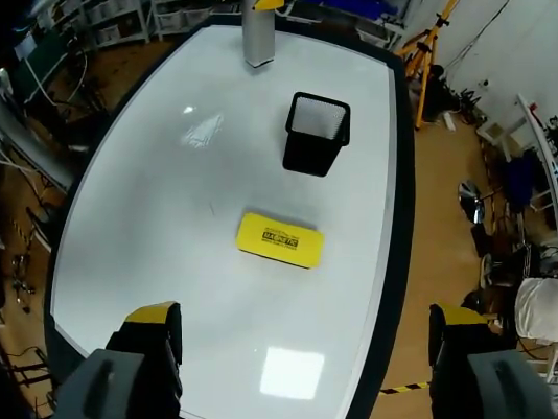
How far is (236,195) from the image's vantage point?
32.3cm

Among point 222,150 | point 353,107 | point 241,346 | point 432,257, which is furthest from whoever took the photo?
point 432,257

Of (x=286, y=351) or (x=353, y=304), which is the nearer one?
(x=286, y=351)

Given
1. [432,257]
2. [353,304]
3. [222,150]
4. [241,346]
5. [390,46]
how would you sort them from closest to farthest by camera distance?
1. [241,346]
2. [353,304]
3. [222,150]
4. [432,257]
5. [390,46]

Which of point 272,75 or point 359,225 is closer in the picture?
point 359,225

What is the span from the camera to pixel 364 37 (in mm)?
1341

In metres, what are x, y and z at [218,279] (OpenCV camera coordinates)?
(-0.084, 0.095, 0.284)

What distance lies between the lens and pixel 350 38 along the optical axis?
512 mm

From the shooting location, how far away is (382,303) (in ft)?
0.940

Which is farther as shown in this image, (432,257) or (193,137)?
(432,257)

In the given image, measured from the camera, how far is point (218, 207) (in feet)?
1.037

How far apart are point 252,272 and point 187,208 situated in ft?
0.442

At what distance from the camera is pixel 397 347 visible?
93.4 cm

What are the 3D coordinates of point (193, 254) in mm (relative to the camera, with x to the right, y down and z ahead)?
(-122, 62, 292)

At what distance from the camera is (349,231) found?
0.316m

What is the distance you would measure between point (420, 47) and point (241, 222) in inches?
68.38

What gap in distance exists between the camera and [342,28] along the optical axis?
137.3 centimetres

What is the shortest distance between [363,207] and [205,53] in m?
0.519

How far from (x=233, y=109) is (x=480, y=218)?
187.1cm

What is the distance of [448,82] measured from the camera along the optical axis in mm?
1630

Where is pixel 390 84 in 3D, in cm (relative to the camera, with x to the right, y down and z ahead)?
(27.2, -32.2, 44.1)

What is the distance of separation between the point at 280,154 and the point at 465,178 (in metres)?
1.832

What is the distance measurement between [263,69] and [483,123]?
2.793 m
